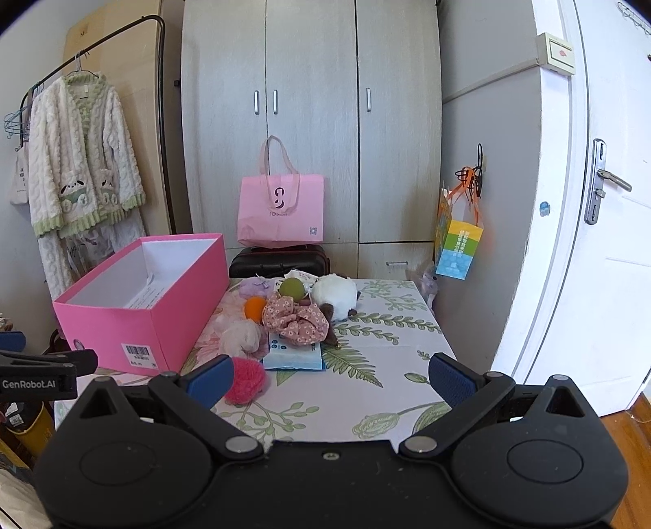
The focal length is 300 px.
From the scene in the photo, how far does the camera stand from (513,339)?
724 millimetres

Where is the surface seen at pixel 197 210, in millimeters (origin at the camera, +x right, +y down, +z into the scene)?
(-553, -327, 1147)

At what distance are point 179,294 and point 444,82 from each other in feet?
4.328

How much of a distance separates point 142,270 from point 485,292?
36.03 inches

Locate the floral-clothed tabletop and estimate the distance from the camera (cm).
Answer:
(379, 391), 34.5 cm

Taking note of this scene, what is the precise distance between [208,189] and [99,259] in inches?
32.35

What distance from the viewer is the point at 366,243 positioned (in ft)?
4.176

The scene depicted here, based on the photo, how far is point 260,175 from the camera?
41.31 inches

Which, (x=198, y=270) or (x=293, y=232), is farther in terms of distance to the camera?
(x=293, y=232)

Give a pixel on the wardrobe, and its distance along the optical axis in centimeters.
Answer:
(313, 122), 103.0 centimeters

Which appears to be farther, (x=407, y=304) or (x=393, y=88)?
(x=393, y=88)

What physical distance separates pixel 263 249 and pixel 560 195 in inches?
39.48

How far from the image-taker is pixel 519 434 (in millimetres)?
53

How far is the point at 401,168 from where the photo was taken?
1.133m

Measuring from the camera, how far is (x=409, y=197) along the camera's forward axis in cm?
118.9

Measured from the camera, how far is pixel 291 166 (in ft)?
3.617

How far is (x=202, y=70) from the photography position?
88.2cm

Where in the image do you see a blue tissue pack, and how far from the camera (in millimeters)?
(293, 358), 377 millimeters

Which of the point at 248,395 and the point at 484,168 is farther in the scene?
the point at 484,168

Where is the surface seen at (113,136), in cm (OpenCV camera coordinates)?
(-89.8, -63.3, 89.5)
